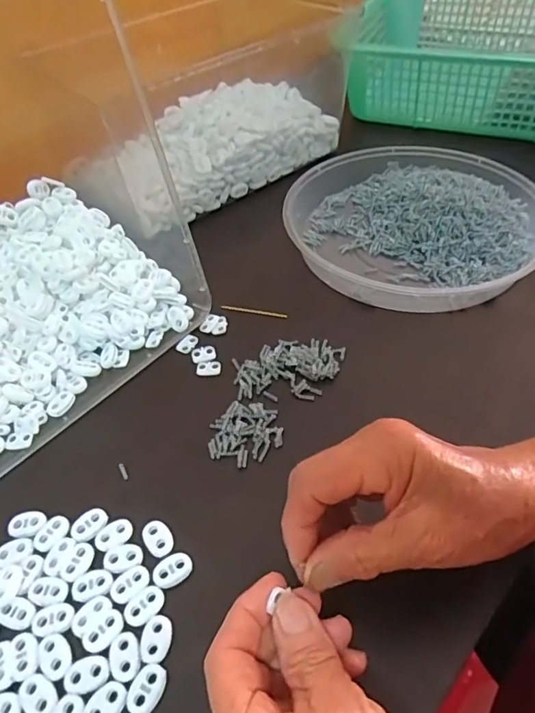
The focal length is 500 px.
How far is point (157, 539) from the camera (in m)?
0.30
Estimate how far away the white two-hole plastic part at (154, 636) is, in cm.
26.5
